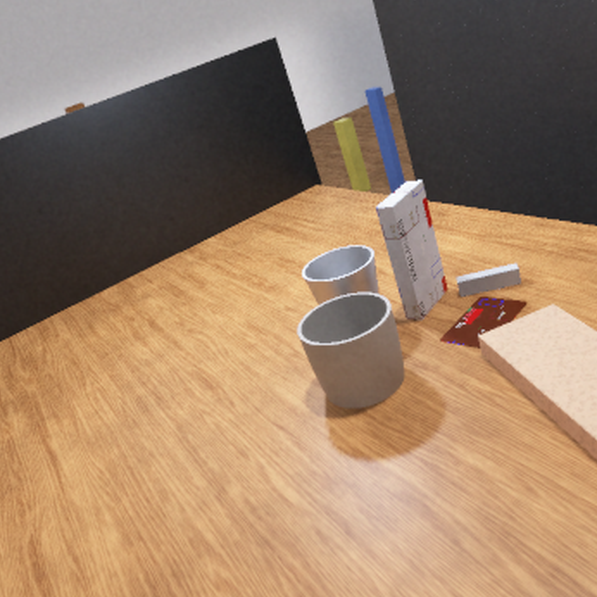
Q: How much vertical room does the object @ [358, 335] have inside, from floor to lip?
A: 0.071 m
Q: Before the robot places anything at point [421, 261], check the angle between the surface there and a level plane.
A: 90 deg
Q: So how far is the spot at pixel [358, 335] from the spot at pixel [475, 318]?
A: 0.122 m
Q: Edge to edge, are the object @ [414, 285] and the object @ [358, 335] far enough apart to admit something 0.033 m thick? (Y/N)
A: Y
